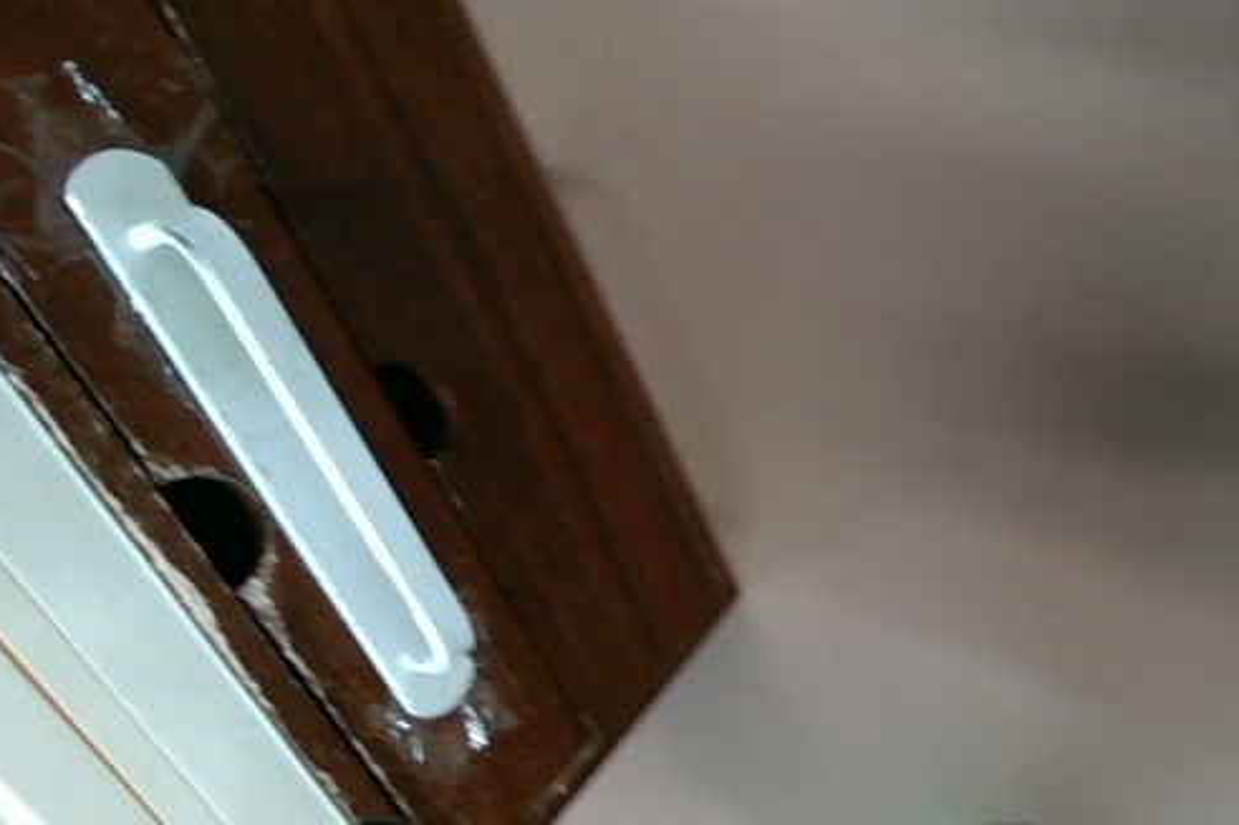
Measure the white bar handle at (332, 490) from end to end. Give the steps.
True size ≈ 21.3 cm
Edge pixels: (106, 151), (468, 692)
Size in the image = √((468 - 106)² + (692 - 151)²) = 651 px
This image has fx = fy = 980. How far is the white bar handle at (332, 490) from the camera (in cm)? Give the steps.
Depth = focal length · true size / size in the image = 980 · 21.3 / 651 = 32.1 cm
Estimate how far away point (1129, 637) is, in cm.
40.3
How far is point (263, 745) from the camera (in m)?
0.325
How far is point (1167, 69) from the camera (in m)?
0.274
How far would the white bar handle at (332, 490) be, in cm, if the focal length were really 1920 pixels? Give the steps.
Depth = focal length · true size / size in the image = 1920 · 21.3 / 651 = 62.8 cm
